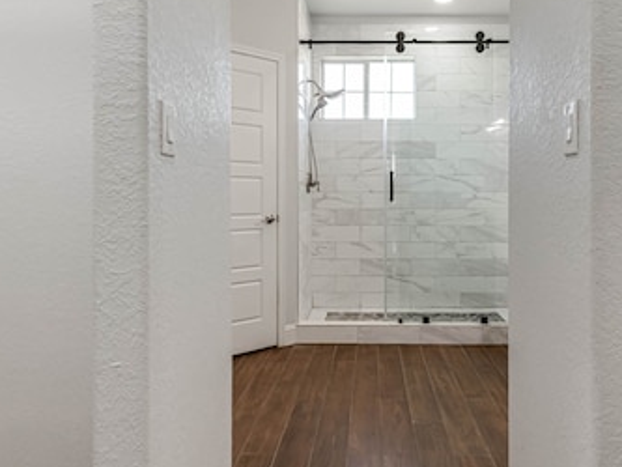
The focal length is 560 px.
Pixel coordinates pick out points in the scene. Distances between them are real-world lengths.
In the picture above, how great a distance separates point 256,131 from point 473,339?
2.09 meters

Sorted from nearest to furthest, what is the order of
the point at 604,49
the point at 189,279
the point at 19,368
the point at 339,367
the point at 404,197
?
the point at 604,49
the point at 189,279
the point at 19,368
the point at 339,367
the point at 404,197

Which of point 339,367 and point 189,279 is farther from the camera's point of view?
point 339,367

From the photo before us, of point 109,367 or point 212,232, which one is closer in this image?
point 109,367

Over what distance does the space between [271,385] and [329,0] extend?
9.51 feet

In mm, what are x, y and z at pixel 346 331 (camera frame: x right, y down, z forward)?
(267, 685, 4049)

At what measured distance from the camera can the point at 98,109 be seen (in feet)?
3.79

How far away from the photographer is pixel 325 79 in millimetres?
4559

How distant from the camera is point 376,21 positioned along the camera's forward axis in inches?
181

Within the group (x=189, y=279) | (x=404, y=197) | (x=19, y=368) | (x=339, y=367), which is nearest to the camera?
(x=189, y=279)

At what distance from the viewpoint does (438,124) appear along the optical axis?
444cm

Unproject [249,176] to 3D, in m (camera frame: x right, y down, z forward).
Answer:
(-0.40, -0.39, 3.86)

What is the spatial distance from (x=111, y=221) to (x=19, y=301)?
0.94 metres

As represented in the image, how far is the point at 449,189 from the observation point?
14.6 ft

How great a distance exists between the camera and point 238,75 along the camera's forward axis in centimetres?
375

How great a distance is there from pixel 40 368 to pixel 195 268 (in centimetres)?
79

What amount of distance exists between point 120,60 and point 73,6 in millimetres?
849

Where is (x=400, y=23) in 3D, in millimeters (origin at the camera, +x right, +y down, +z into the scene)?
(762, -1775, 4576)

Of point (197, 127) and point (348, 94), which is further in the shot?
point (348, 94)

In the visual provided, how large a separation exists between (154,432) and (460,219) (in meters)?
3.58

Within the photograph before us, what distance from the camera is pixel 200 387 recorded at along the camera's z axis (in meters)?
1.56

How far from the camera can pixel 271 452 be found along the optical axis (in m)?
2.43

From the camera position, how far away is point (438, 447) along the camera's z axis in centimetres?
239
